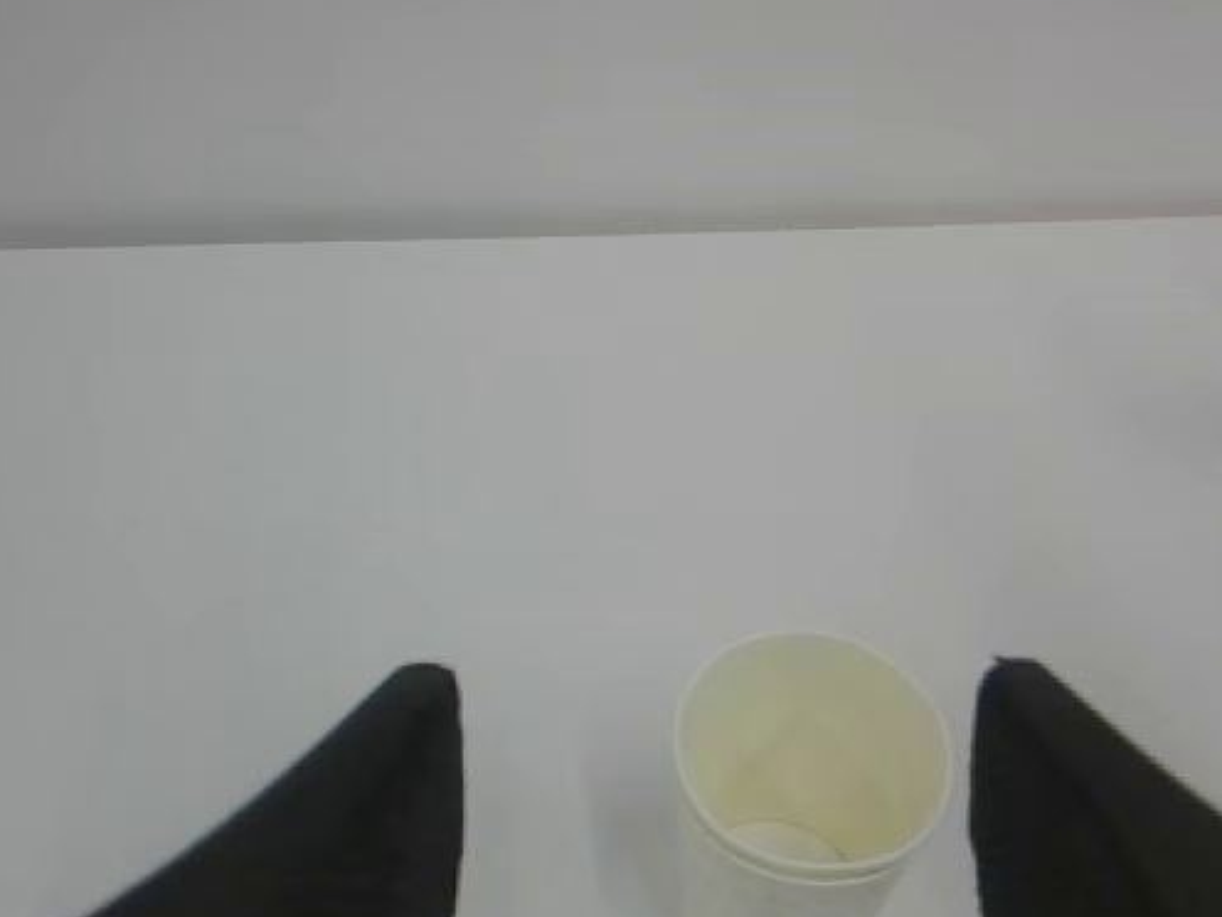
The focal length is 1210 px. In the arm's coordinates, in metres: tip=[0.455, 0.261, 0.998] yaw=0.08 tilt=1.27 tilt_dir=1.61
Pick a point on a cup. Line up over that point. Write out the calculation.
Cup: at (814, 767)
Going straight down, the gripper lands: below the picture
Error right in the picture ≈ 0.058 m
Error up in the picture ≈ 0.146 m
Picture right, in the arm's axes = (cos(yaw), sin(yaw)) = (cos(0.08), sin(0.08)) = (0.997, 0.080)
Picture up, in the arm's axes = (-sin(yaw), cos(yaw)) = (-0.080, 0.997)
Move = error right × picture right + error up × picture up = 0.058 × (0.997, 0.080) + 0.146 × (-0.080, 0.997) = (0.046, 0.150) m
Goal = tip + move = (0.455, 0.261) + (0.046, 0.150) = (0.501, 0.411) m
Distance to move = √(0.046² + 0.150²) = 0.157 m
Lined up already (within 0.02 m)? 0.157 ≥ 0.02, so no
